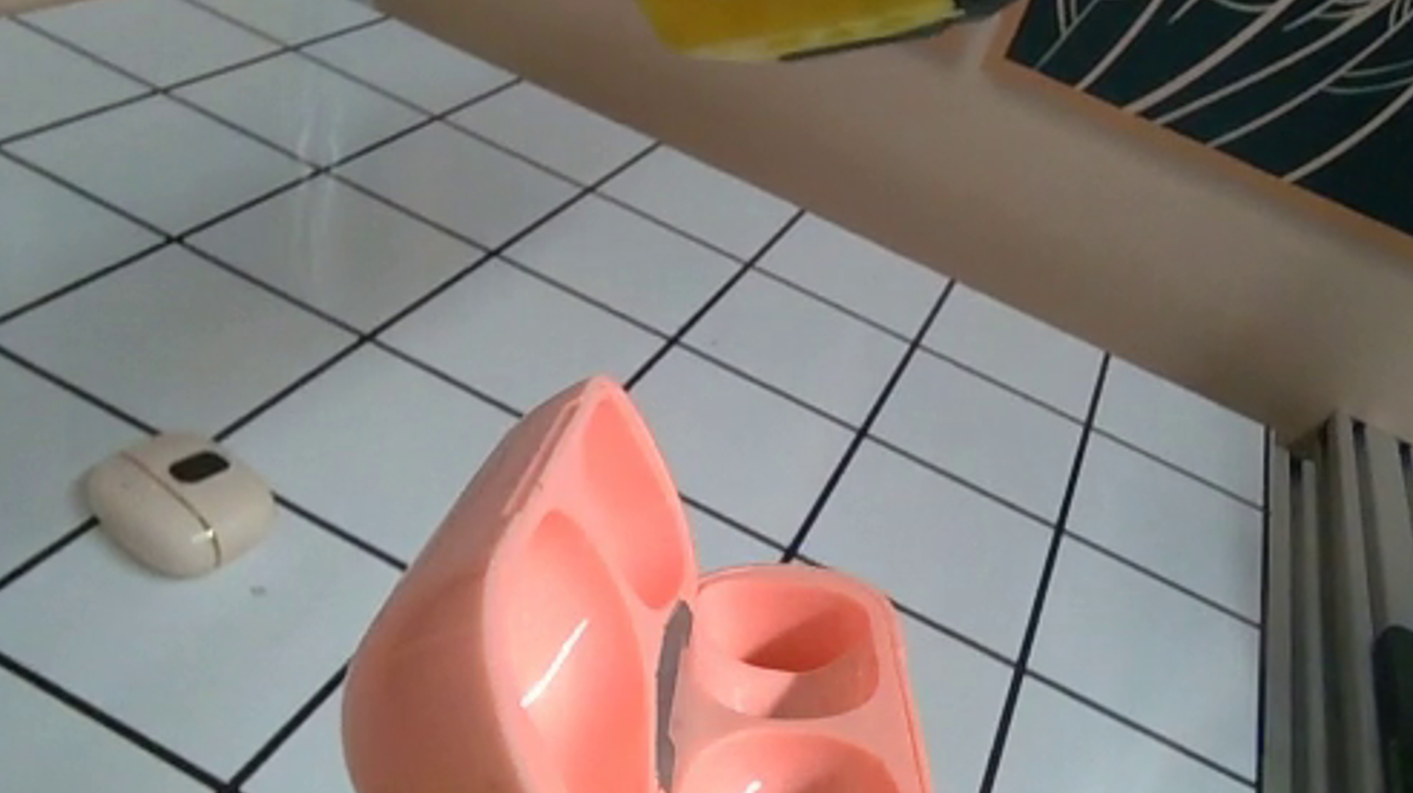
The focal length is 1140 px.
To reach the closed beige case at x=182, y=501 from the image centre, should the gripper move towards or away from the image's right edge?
Away from
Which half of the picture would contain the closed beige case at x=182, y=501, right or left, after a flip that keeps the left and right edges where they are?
Left
